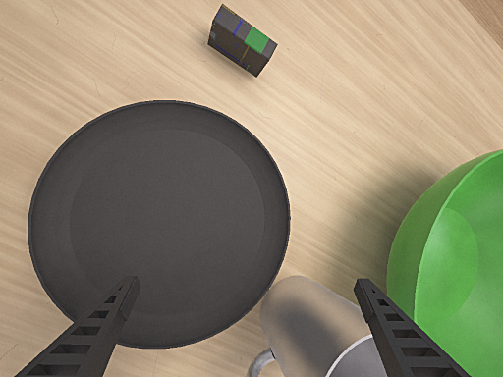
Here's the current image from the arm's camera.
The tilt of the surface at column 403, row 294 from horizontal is 75 degrees.
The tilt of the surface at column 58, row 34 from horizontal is 0 degrees.
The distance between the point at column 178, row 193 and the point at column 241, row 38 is 13.2 cm.
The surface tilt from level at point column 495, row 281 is 41 degrees.
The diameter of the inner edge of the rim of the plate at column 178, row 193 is 19.0 cm.
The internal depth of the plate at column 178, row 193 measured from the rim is 1.4 cm.
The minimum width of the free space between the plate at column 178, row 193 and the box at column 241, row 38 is 5.1 cm.
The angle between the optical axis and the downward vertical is 16 degrees.
